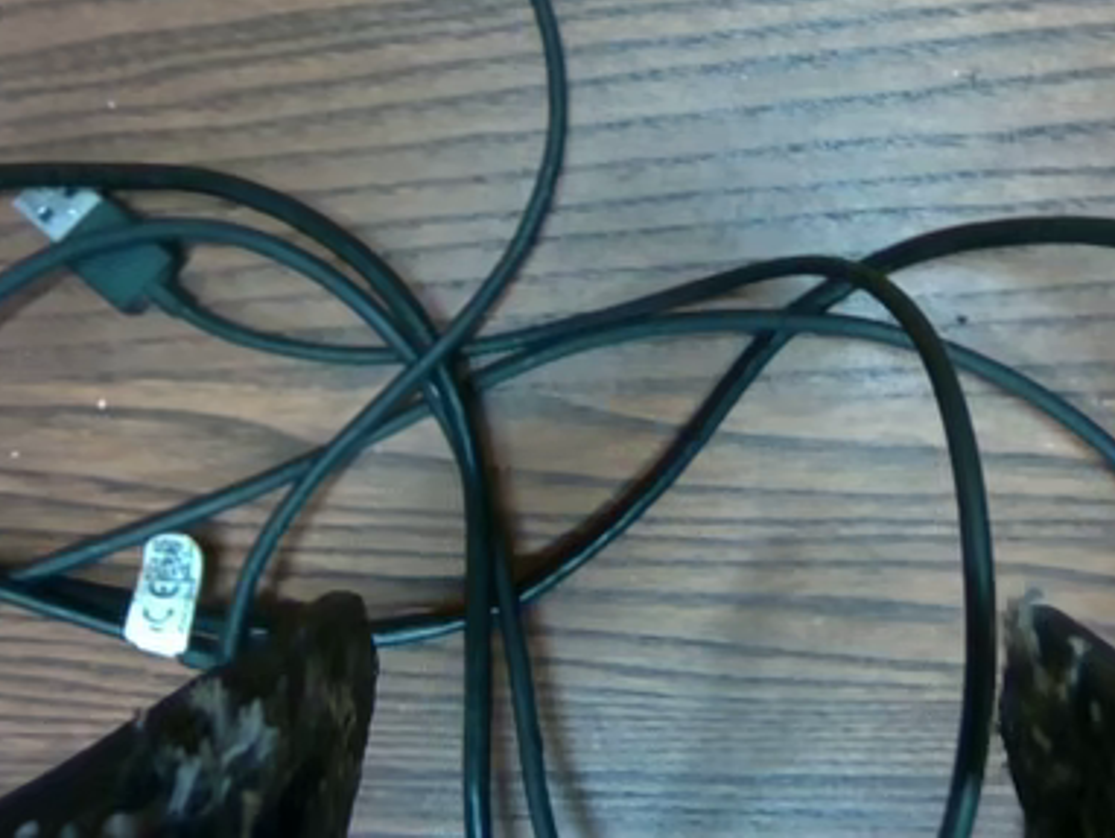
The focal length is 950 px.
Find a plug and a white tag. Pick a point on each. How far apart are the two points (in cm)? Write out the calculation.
Plug: at (129, 273), depth ≈ 17.8 cm
White tag: at (161, 608), depth ≈ 16.9 cm
Offset across the image ≈ 6.2 cm
Depth offset = 17.8 − 16.9 = 0.9 cm
Distance = √(offset across the image² + depth offset²) = √(6.2² + 0.9²) = 6.3 cm
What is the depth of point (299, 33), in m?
0.185
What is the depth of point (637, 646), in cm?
18.4
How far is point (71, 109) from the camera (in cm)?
18.5
